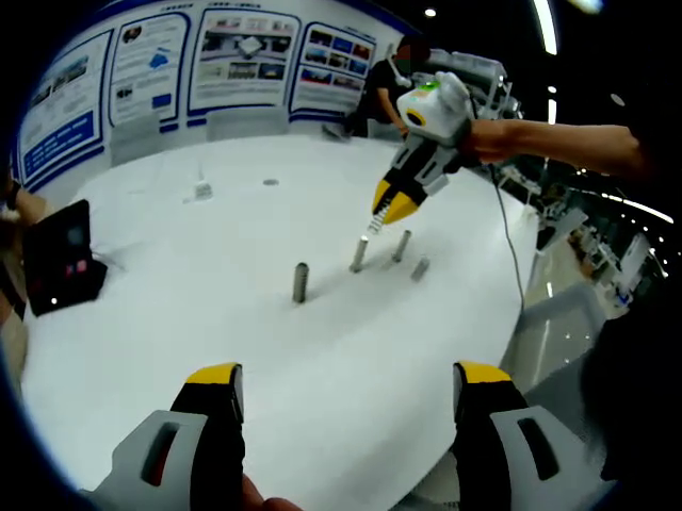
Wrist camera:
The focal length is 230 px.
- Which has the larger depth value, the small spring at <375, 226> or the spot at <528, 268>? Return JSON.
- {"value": "spot at <528, 268>"}
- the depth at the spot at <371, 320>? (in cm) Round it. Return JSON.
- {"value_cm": 27}
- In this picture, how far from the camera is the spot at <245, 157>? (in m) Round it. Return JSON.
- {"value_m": 0.64}
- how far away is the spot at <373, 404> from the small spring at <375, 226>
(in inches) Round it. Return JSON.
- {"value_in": 8}
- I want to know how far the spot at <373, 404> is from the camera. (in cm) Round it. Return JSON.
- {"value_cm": 19}
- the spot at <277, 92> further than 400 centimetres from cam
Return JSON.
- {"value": false}
